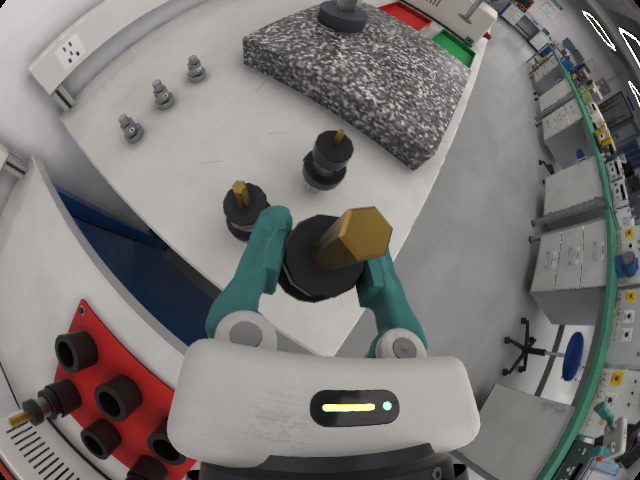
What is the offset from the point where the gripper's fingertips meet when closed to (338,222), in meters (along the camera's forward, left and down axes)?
(-0.063, -0.004, -0.001)

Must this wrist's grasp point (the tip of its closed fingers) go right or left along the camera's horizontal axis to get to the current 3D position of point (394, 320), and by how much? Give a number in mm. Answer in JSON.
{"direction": "right", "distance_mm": 27}

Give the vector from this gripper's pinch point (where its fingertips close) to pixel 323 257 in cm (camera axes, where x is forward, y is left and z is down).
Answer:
(-4.6, -0.1, 0.9)

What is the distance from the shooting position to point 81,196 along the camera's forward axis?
425 mm

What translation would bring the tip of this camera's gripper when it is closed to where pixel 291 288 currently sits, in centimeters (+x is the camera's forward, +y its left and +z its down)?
(0.8, 1.6, 3.0)

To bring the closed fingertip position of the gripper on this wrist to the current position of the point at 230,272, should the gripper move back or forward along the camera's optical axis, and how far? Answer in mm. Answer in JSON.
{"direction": "forward", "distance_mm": 138}

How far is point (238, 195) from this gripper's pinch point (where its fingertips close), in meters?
0.064

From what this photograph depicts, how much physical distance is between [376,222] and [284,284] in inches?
3.47

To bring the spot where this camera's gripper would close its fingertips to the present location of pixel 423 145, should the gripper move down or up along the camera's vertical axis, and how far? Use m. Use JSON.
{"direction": "up", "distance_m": 0.122}

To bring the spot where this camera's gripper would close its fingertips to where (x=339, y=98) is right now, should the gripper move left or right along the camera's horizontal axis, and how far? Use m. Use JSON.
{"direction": "right", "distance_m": 0.027}

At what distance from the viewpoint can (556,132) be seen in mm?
1479

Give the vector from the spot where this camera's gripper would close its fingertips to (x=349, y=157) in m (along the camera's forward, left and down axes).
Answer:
(0.077, -0.025, -0.069)

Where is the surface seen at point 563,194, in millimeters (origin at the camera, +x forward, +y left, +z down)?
(1208, -2025, -378)

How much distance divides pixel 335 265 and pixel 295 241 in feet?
0.097

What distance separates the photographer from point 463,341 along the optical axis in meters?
1.174

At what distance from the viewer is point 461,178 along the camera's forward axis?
4.523 feet

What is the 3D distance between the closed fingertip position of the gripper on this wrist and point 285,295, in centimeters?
16.6

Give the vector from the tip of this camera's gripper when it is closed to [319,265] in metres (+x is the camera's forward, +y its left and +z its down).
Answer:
(-0.032, 0.001, 0.013)

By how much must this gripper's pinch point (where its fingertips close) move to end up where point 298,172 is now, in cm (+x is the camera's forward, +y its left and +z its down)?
(17.6, 2.8, -8.4)
